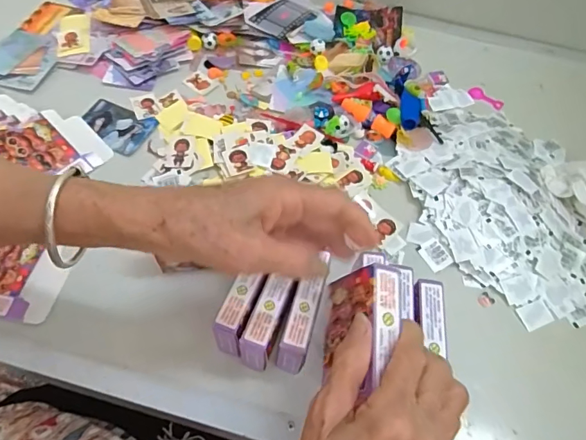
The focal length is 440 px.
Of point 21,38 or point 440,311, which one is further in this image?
point 21,38

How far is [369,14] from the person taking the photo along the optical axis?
660mm

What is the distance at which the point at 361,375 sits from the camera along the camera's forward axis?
254 mm

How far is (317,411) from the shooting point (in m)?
0.25

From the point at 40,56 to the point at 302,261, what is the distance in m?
0.50

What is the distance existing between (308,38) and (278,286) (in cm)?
39.9

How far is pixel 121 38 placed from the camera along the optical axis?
57.8cm

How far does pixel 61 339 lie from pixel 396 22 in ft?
1.93

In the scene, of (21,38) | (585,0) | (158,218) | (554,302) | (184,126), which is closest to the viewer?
(158,218)

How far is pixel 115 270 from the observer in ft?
1.40

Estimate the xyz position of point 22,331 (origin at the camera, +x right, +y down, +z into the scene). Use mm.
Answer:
(-236, 98, 385)

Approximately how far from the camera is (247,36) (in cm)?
61.0

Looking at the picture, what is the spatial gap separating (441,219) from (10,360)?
0.42 metres

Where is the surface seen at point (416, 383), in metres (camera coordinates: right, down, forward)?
(0.069, 0.091, 0.247)

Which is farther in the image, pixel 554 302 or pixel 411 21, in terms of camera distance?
pixel 411 21

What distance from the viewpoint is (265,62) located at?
23.50 inches

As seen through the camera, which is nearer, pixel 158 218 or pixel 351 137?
pixel 158 218

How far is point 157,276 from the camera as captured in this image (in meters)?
0.42

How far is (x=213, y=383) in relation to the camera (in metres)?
0.37

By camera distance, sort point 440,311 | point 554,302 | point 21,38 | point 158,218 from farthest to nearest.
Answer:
point 21,38, point 554,302, point 440,311, point 158,218

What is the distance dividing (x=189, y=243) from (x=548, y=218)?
396 millimetres

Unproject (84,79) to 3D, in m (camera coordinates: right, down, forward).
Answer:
(-0.265, -0.178, 0.559)

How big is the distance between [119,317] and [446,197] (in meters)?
0.35
